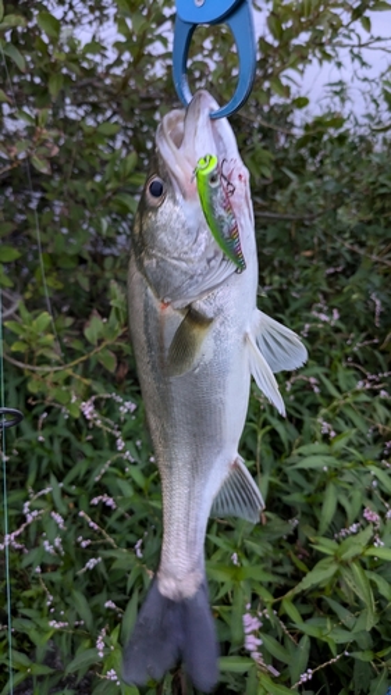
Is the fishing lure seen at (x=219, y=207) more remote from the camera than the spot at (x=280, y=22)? no
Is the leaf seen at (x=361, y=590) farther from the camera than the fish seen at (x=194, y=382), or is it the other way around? The leaf, by depth.
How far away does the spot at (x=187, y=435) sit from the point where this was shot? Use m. I'd estimate 0.659m.
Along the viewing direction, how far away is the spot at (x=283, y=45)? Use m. Its depth is about 1.059m.
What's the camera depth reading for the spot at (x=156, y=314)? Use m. Depth: 0.640m.
